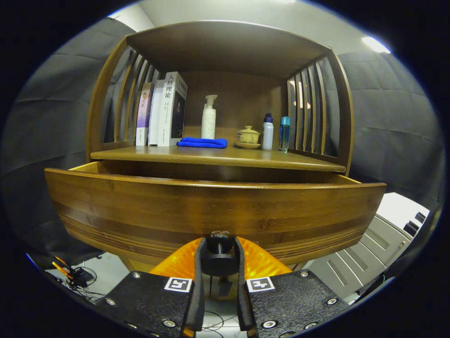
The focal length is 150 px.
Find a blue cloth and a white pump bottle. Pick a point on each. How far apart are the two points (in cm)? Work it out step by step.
Blue cloth: at (189, 141), depth: about 43.4 cm
White pump bottle: at (208, 120), depth: about 45.3 cm
Difference across the image: about 9.9 cm
Depth difference = 45.3 - 43.4 = 1.9 cm
Distance = sqrt(difference across the image^2 + depth difference^2) = sqrt(9.9^2 + 1.9^2) = 10.1 cm
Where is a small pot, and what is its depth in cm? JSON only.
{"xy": [247, 136], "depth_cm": 46.2}
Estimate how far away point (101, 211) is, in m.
0.138
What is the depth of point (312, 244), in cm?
15.6
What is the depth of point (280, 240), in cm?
15.3
